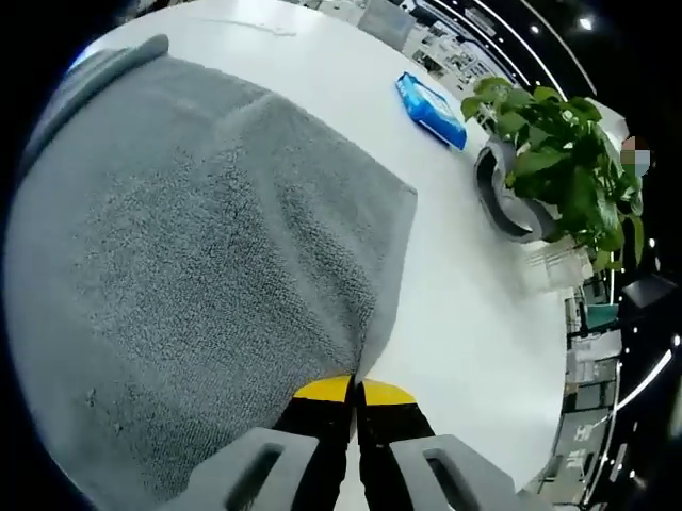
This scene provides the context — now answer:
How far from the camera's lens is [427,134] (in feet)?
0.904

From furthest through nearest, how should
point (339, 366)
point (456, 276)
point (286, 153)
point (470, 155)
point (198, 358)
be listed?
point (470, 155)
point (456, 276)
point (286, 153)
point (339, 366)
point (198, 358)

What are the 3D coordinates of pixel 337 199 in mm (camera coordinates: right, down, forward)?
(-9, -50, 148)

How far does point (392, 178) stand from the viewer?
185 mm

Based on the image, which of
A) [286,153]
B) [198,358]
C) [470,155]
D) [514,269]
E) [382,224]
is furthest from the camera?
[470,155]

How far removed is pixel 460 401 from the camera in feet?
0.524

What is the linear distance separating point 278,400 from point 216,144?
156mm

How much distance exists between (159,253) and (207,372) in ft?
0.199

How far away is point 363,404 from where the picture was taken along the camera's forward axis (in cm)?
7.8

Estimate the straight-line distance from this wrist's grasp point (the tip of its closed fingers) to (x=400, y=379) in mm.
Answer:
26

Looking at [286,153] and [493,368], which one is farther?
[493,368]

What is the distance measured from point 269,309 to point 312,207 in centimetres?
6.9

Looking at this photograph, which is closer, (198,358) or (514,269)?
(198,358)

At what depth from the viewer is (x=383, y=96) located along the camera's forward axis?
25.0cm

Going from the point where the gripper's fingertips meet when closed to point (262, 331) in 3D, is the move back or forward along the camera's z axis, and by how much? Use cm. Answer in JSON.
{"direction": "back", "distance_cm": 2.7}

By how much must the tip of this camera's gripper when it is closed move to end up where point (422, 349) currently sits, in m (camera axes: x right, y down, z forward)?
(0.041, 0.000, 0.022)

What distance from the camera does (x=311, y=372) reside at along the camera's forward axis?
107 millimetres

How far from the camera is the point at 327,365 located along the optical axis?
113 mm

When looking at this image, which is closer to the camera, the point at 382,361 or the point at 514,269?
the point at 382,361

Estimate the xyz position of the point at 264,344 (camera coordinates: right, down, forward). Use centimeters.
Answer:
(-4.1, 3.5, 9.9)

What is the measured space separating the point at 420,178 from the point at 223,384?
24.1 centimetres

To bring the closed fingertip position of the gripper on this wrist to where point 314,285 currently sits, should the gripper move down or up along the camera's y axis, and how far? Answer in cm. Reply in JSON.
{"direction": "up", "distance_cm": 4.8}

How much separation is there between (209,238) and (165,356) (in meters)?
0.062

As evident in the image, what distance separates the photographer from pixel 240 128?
12.0 cm

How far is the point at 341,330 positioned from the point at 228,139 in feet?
0.468

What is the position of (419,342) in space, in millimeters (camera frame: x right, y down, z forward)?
(49, 50, 150)

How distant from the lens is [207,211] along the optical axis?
0.322 feet
